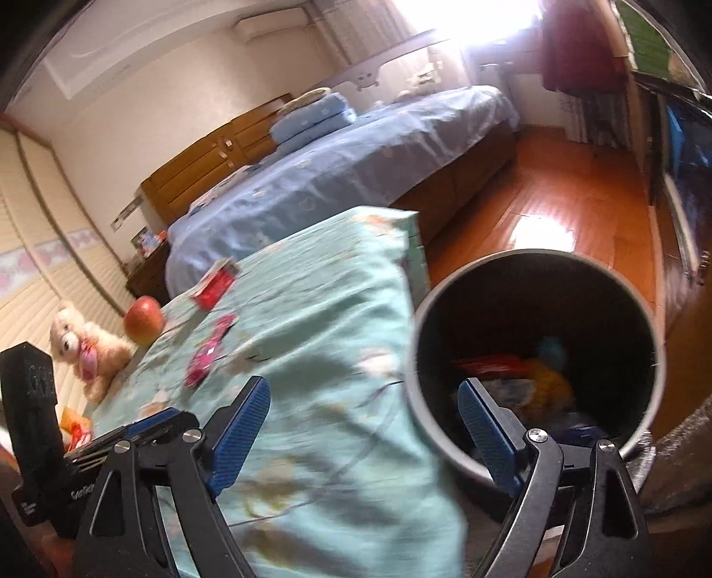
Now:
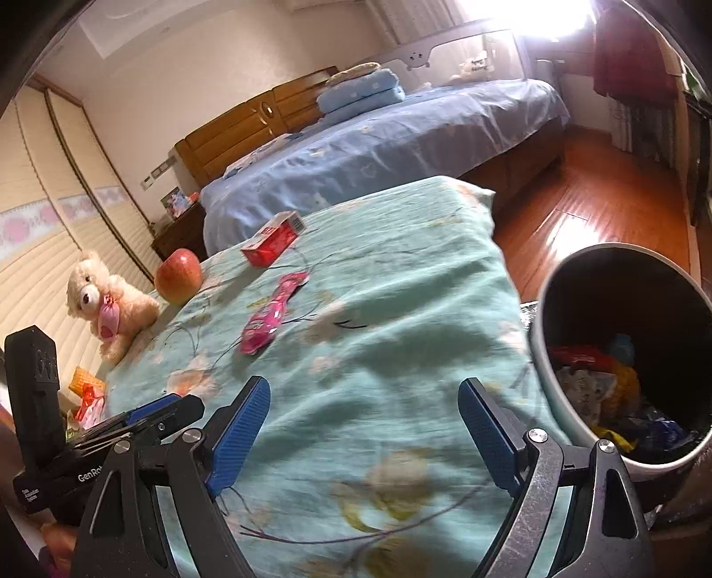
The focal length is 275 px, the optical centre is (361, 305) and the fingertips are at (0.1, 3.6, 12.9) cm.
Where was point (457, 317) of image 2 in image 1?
[325, 348]
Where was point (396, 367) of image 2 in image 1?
[283, 392]
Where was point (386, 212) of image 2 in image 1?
[302, 251]
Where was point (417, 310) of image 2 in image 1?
[302, 343]
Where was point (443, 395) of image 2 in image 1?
[312, 413]
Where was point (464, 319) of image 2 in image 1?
[329, 350]
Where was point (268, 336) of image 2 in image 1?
[204, 371]
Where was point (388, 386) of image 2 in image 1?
[277, 407]
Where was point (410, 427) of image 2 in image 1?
[287, 438]
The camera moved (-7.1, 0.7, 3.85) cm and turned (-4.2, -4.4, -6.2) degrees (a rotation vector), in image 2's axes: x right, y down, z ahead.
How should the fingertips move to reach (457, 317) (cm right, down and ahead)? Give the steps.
Match in image 1: (325, 348)
Lens distortion: small
With the camera's turn undone = (325, 348) rotated by (4.2, 4.4, 6.2) degrees = (343, 324)
Disparity in x = 343 − 457 = -114 px
Pixels from centre = 343 − 361 = -18 px
Depth = (focal length × move right − pixels from centre × move ahead) / disparity = (275 × (-7.1) − (-18) × 3.85) / (-114) = (-1952.5 − (-69.3)) / (-114) = -1883.2 / (-114) = 16.5 cm
Right of the camera ≈ 6.0 cm
Down from the camera ≈ 0.8 cm
Offset = (right, down, depth) − fingertips = (6.0, 0.8, 16.5) − (0.1, 3.6, 12.9) = (5.9, -2.8, 3.6) cm
Between the fingers? no
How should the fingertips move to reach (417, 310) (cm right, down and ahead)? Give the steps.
Match in image 1: (302, 343)
Lens distortion: small
With the camera's turn undone = (302, 343) rotated by (4.2, 4.4, 6.2) degrees = (321, 317)
Disparity in x = 321 − 417 = -96 px
Pixels from centre = 321 − 361 = -40 px
Depth = (focal length × move right − pixels from centre × move ahead) / disparity = (275 × (-7.1) − (-40) × 3.85) / (-96) = (-1952.5 − (-154)) / (-96) = -1798.5 / (-96) = 18.7 cm
Right of the camera = (x − centre x) × depth / focal length = (417 − 361) × 18.7 / 275 = 3.8 cm
Down from the camera = (y − centre y) × depth / focal length = (310 − 305) × 18.7 / 275 = 0.3 cm
Offset = (right, down, depth) − fingertips = (3.8, 0.3, 18.7) − (0.1, 3.6, 12.9) = (3.7, -3.3, 5.8) cm
Between the fingers? no
